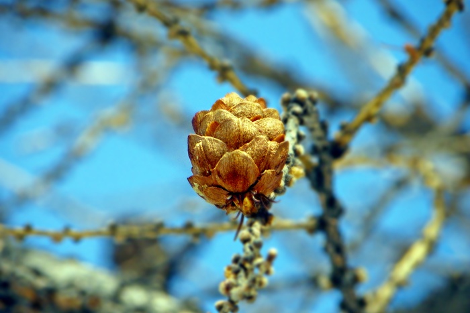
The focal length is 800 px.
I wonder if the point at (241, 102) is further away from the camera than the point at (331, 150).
Nope

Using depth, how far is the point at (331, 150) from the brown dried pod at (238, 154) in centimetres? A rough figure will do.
6

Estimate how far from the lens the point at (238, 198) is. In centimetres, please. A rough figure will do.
18

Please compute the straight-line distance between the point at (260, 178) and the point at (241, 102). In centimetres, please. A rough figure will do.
2

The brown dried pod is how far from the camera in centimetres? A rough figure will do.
18

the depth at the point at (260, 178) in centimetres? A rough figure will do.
18

